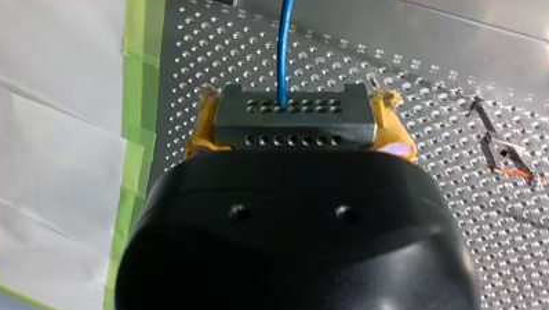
When you look at this photo, can you tell me which of the two, pixel [378, 80] or pixel [122, 207], is positioned farther away from the camera that took it?
Answer: pixel [122, 207]
camera to pixel [2, 137] longer than camera to pixel [422, 138]? True or false?
Answer: true
Pixel [151, 83] is how far from the camera in inches?
Answer: 21.3 in
Of the two, pixel [83, 245] and pixel [504, 223], which is closest to the camera?
Answer: pixel [504, 223]
What's the distance between pixel [83, 245] and pixel [504, 223] in inches?
Answer: 25.4 in
